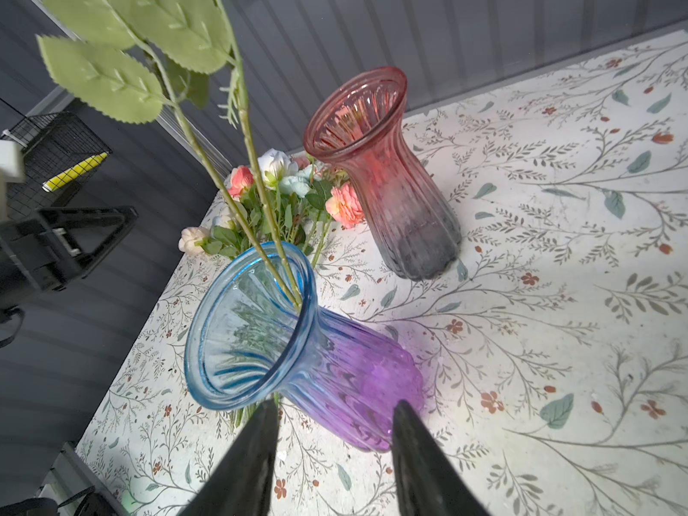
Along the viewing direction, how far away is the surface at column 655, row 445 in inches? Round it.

9 inches.

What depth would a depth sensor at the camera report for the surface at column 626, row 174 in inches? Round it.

13 inches.

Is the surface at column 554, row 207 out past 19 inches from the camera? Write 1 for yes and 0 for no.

0

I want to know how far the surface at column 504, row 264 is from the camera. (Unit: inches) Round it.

13 inches.

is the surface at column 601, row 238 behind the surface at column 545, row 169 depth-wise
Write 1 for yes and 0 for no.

0

